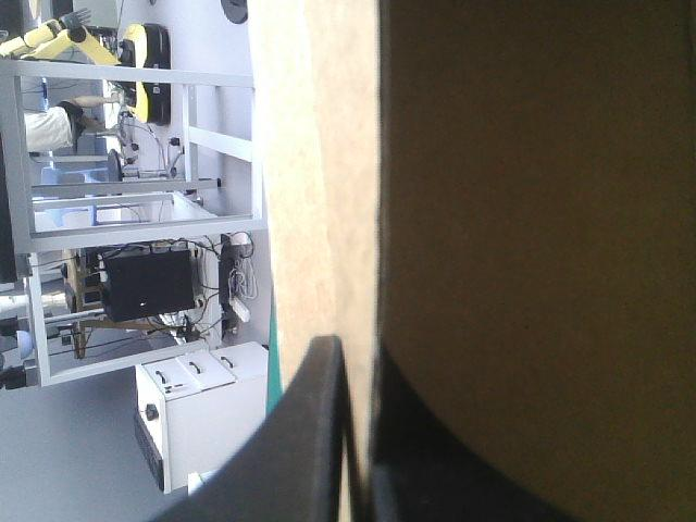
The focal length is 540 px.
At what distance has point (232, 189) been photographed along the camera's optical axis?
2.92 metres

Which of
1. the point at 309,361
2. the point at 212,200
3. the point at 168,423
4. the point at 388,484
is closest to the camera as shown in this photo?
the point at 388,484

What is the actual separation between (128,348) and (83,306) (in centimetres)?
42.1

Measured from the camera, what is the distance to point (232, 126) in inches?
111.85

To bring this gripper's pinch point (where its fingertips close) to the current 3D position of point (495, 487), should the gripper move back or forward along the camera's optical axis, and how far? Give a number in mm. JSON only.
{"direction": "back", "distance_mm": 56}

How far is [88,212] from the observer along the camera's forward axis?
3152 millimetres

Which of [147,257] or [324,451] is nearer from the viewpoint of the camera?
[324,451]

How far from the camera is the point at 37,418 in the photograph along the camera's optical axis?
3.02m

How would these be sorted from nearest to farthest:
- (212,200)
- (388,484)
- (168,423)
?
(388,484), (168,423), (212,200)

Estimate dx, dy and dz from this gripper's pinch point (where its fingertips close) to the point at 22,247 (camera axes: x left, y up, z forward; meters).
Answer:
(0.837, -0.003, 1.293)

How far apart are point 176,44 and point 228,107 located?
32.51 inches

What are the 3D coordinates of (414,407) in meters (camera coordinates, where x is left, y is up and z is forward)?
(-0.011, -0.028, 0.086)

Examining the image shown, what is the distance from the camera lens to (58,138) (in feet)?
11.66

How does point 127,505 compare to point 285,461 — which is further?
point 127,505

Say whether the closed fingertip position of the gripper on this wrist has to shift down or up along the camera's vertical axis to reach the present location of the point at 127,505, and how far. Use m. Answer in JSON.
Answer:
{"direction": "down", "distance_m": 1.261}

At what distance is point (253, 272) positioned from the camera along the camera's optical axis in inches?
105.99

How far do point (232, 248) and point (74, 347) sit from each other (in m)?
1.04

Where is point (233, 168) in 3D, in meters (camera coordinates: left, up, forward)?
(0.590, 0.356, 2.880)

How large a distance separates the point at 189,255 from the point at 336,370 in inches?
112.91

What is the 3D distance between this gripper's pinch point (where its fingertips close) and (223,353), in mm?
2542

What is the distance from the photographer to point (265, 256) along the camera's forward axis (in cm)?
257.8

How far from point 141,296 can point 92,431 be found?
87.0cm

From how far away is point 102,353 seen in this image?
122.74 inches

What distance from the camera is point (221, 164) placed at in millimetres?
3019

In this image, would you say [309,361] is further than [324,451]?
Yes

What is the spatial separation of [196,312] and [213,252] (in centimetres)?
45.1

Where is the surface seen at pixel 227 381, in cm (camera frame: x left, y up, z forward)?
(48.6, -61.8, 226.8)
